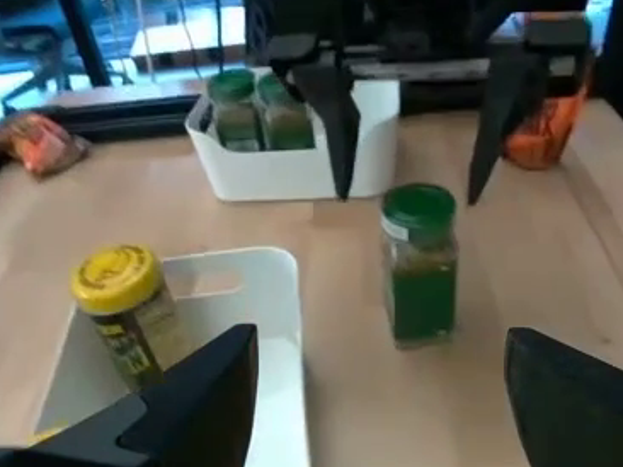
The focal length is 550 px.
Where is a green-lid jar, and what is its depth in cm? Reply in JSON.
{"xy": [288, 128], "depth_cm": 49.8}
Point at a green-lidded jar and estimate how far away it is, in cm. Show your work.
Pixel: (417, 205)
Edge pixels: (385, 266), (456, 264)
Size in pixels = √((456 − 385)² + (266 − 264)²) = 71 px
Physical size ≈ 4.3 cm
Distance from the camera = focal length × physical size ÷ size in pixels = 550 × 4.3 ÷ 71 = 33.3 cm
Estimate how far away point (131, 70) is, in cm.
285.3
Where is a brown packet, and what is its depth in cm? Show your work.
Pixel: (24, 137)
Edge pixels: (22, 162), (48, 118)
Size in pixels = √((48 − 22)² + (162 − 118)²) = 51 px
Physical size ≈ 6.1 cm
Distance from the camera = focal length × physical size ÷ size in pixels = 550 × 6.1 ÷ 51 = 65.8 cm
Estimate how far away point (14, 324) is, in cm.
44.9
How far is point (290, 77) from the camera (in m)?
0.329
